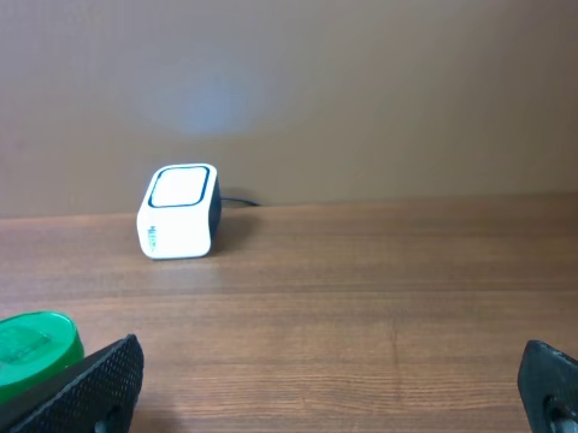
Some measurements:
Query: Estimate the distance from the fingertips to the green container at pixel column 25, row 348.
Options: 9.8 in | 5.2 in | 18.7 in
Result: 9.8 in
